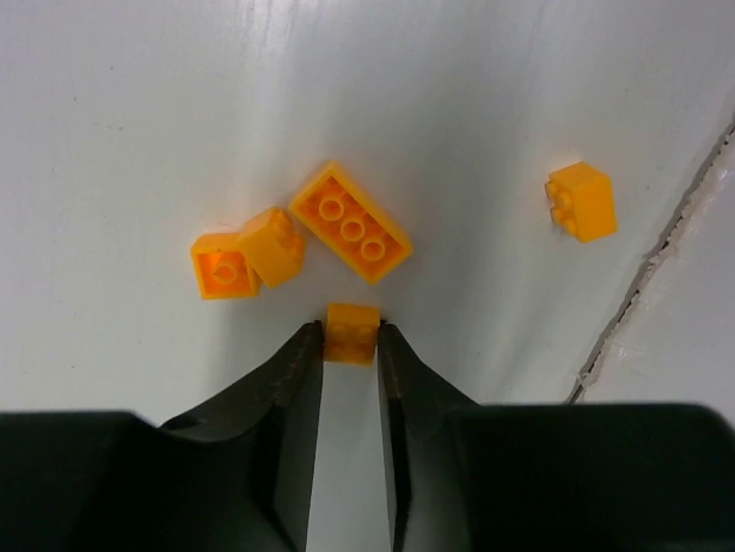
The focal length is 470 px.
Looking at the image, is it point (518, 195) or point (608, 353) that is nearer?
point (518, 195)

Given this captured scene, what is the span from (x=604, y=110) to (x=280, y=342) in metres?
0.114

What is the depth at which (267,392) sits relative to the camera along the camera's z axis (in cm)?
9.0

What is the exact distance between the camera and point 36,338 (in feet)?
0.480

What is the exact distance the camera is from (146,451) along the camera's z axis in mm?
42

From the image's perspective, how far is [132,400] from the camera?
0.522ft

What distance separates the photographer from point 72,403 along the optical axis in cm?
15.9

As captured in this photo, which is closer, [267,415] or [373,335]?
[267,415]

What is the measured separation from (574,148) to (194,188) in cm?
10.2

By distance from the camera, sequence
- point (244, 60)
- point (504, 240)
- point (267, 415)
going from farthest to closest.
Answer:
point (504, 240), point (244, 60), point (267, 415)

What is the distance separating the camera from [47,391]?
15.6 cm

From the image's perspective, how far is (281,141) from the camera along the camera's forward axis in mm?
121

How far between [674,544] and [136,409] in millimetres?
168

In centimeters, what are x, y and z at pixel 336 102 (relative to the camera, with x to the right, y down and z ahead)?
(-0.8, -4.3, 11.7)

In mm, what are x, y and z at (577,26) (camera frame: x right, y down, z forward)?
(50, -59, 110)

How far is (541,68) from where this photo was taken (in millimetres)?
114

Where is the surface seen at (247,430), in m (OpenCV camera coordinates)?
(-0.017, 0.022, 0.066)

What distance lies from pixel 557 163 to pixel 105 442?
4.80 inches

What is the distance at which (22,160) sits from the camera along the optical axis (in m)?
0.121

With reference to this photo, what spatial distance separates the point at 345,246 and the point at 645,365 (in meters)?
0.108

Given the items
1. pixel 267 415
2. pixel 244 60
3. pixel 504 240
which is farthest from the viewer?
pixel 504 240

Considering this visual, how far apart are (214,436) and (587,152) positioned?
4.51 inches

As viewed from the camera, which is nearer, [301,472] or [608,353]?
[301,472]
